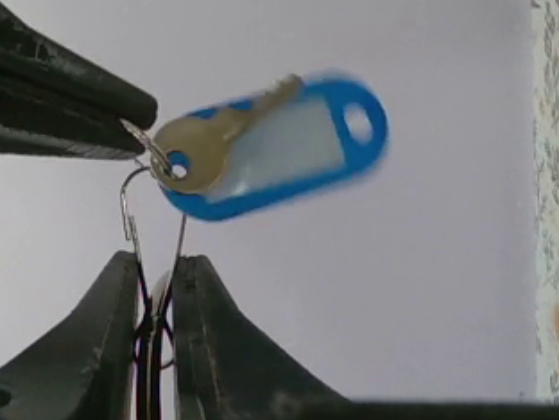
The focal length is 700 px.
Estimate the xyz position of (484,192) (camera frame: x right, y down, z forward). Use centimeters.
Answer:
(19.9, -1.8, 72.4)

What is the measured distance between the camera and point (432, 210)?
0.729 m

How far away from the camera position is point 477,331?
772mm

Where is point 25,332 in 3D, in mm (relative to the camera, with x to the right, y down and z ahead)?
(-286, 140, 761)

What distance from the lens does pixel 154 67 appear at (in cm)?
67.5

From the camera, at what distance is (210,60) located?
0.675 meters

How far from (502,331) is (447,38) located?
310 mm

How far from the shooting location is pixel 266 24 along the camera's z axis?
66.6 centimetres

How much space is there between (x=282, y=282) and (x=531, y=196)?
0.852ft

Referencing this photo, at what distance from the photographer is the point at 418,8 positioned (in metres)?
0.667

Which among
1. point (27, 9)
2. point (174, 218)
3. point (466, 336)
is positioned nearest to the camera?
point (27, 9)

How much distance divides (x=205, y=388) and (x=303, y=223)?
2.147ft

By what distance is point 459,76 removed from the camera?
0.688 metres

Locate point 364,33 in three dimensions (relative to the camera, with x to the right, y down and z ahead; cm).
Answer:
(7.9, -16.8, 67.2)

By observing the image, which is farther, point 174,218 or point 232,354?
point 174,218

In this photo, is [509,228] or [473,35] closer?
[473,35]

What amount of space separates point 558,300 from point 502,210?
0.358ft

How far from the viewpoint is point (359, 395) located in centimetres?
79.3

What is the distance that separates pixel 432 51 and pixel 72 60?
602 mm

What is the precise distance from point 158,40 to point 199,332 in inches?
24.03

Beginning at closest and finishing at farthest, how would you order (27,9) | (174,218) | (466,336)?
(27,9) → (174,218) → (466,336)

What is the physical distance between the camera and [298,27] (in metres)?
0.669

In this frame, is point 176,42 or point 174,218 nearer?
point 176,42
